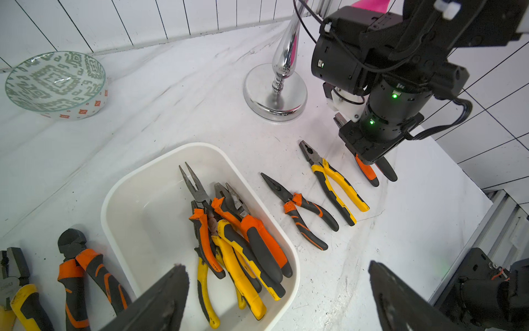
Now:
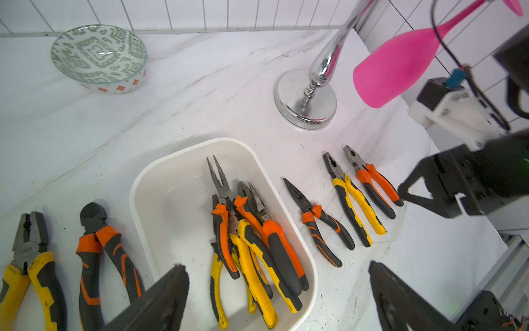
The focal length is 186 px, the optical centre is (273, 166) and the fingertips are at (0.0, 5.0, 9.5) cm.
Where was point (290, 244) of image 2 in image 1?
[272, 235]
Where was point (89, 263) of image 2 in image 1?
[72, 287]
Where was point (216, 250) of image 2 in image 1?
[199, 254]
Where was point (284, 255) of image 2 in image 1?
[262, 246]
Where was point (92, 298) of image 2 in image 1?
[79, 321]
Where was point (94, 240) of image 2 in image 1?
[75, 265]
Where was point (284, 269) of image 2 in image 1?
[263, 260]
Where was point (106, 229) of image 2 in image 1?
[86, 252]
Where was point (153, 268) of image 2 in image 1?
[134, 283]
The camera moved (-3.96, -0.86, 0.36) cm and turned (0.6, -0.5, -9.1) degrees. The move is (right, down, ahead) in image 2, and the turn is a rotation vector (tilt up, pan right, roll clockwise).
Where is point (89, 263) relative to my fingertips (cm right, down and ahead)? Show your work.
Match in image 1: (72, 287)
Lens distortion: small
With the camera's turn undone = (72, 287) rotated by (-0.6, 0.5, 9.1) degrees = (58, 255)
Shift in x = 58 - 89 = -31 px
Pixels from centre = 58 - 273 = -215 px
Depth = (focal length * move right - pixels from centre * move ahead) / shift = (186 * (-3.96) - (-215) * 0.36) / (-31) = (-736.56 - (-77.4)) / (-31) = -659.16 / (-31) = 21.3 cm
Right of the camera ~ -21.3 cm
Down from the camera ~ 10.4 cm
Offset = (right, down, depth) - fingertips = (-21.3, 10.4, 21.3) - (0.0, 5.0, 9.5) = (-21.3, 5.4, 11.8) cm
Between the fingers? no
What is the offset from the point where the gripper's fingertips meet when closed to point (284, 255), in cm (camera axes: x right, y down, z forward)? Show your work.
Match in image 1: (262, 246)
Lens distortion: small
With the camera's turn undone = (262, 246) rotated by (-0.6, 0.5, 9.1) degrees = (251, 246)
Shift in x = 251 - 284 = -33 px
Pixels from centre = 251 - 273 = -22 px
Depth = (focal length * move right - pixels from centre * move ahead) / shift = (186 * (-3.96) - (-22) * 0.36) / (-33) = (-736.56 - (-7.92)) / (-33) = -728.64 / (-33) = 22.1 cm
Right of the camera ~ 1.3 cm
Down from the camera ~ 9.9 cm
Offset = (right, down, depth) - fingertips = (1.3, 9.9, 22.1) - (0.0, 5.0, 9.5) = (1.3, 4.9, 12.6) cm
Between the fingers? no
